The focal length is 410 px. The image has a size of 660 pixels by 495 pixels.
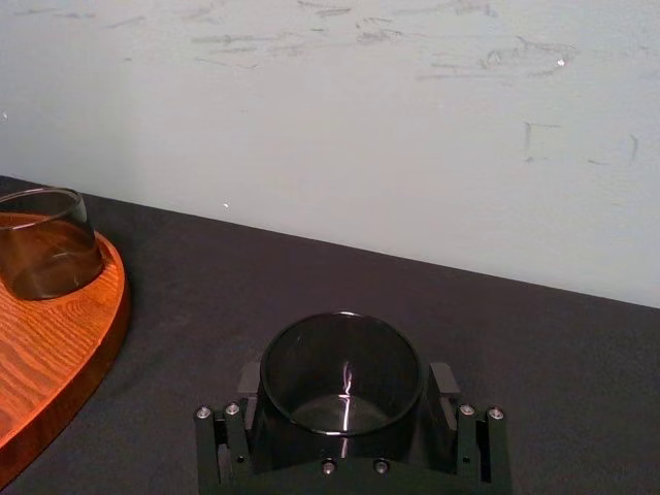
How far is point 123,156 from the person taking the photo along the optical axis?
42.0cm

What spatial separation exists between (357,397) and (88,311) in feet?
0.67

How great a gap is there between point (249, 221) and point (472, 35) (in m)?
0.24

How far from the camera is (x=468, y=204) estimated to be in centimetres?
30.8

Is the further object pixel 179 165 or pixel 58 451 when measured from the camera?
pixel 179 165

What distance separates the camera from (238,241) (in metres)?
0.38

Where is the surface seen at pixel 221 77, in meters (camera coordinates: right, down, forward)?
(-0.092, -0.146, 0.335)

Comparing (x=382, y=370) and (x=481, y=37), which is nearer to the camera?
(x=382, y=370)

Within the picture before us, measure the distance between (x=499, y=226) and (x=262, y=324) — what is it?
0.622ft

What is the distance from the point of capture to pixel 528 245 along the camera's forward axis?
0.30 meters

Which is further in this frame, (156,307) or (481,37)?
(156,307)

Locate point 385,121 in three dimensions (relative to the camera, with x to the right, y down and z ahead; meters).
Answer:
(0.039, -0.099, 0.302)

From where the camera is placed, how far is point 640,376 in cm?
23.4

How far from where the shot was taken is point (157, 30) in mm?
337

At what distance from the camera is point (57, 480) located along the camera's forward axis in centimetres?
18.4

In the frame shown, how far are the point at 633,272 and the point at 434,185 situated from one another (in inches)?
6.01

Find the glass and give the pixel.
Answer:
[339, 376]

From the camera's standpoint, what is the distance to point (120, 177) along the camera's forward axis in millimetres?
437
